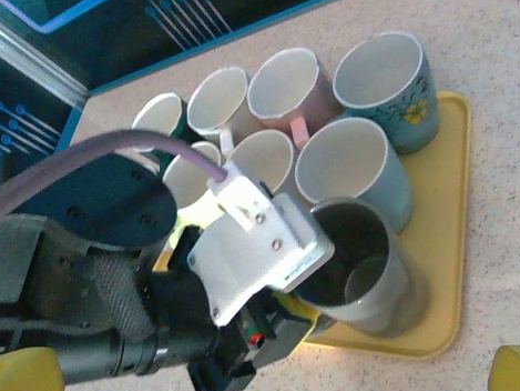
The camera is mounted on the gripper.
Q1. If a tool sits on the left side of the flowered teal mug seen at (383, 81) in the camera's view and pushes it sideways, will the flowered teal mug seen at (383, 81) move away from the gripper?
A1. Yes

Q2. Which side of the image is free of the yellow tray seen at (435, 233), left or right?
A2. Left

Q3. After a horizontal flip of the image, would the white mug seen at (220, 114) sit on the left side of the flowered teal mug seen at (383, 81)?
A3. No

